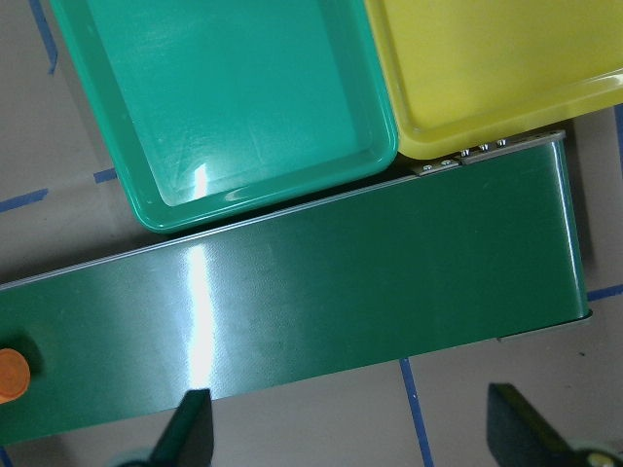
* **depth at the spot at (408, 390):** 48 cm.
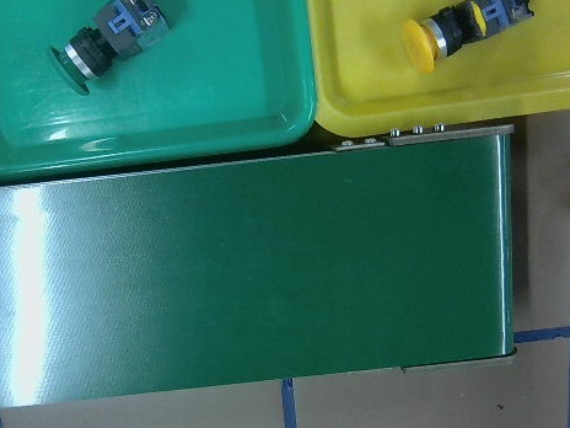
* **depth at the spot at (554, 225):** 45 cm.
